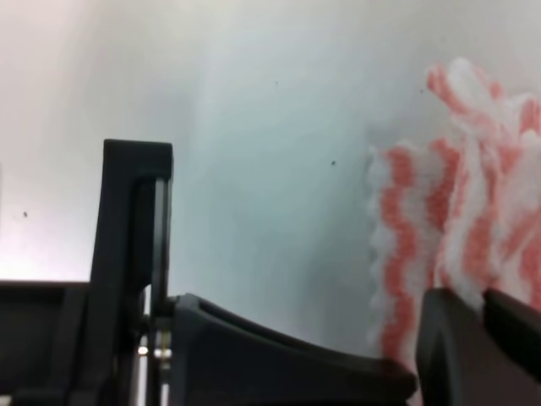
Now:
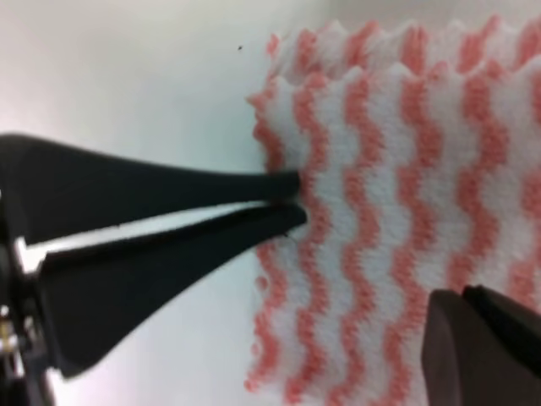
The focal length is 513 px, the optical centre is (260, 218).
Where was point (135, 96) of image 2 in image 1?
[228, 201]
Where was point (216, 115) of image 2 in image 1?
[308, 219]
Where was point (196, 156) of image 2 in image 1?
[287, 258]
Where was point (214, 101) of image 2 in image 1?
[306, 206]
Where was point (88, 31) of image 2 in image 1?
[184, 143]
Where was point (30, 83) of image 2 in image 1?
hidden
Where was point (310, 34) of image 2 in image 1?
[403, 148]
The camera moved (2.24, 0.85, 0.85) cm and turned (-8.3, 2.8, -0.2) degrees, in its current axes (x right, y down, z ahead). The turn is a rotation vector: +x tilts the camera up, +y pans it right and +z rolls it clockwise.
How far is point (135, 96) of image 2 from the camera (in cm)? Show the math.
Same point in image 1: (228, 201)
Lens distortion: small
With the camera's turn undone = (228, 201) rotated by (8.3, -2.8, 0.2) degrees = (202, 125)
Shift in x = 202 − 135 = 67 px
Pixels from centre = 202 − 260 = -58 px
Depth = (focal length × move right − pixels from centre × move ahead) ÷ shift = (513 × 2.24 − (-58) × 0.85) ÷ 67 = (1149.12 − (-49.3)) ÷ 67 = 1198.42 ÷ 67 = 17.9 cm
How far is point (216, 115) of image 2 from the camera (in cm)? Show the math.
Same point in image 1: (308, 219)
Lens distortion: small
With the camera's turn undone = (308, 219) rotated by (8.3, -2.8, 0.2) degrees = (283, 144)
Shift in x = 283 − 216 = 67 px
Pixels from centre = 283 − 260 = 23 px
Depth = (focal length × move right − pixels from centre × move ahead) ÷ shift = (513 × 2.24 − 23 × 0.85) ÷ 67 = (1149.12 − 19.55) ÷ 67 = 1129.57 ÷ 67 = 16.9 cm
